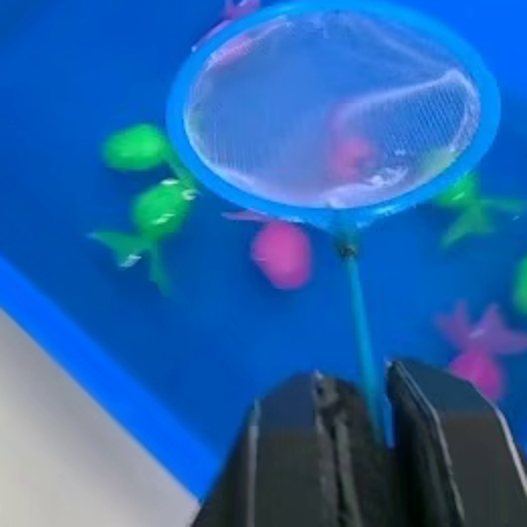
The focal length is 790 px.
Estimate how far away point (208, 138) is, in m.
0.18
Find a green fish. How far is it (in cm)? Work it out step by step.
Pixel: (160, 213)
Edges: (127, 267), (181, 182)
Apparent size = √((181 − 127)² + (267 − 182)²) = 101 px
Physical size ≈ 3.5 cm
Distance = focal length × physical size / apparent size = 790 × 3.5 / 101 = 27.4 cm
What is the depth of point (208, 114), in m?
0.18
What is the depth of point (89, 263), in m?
0.28
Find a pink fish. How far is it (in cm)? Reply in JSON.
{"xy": [487, 340], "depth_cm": 25.5}
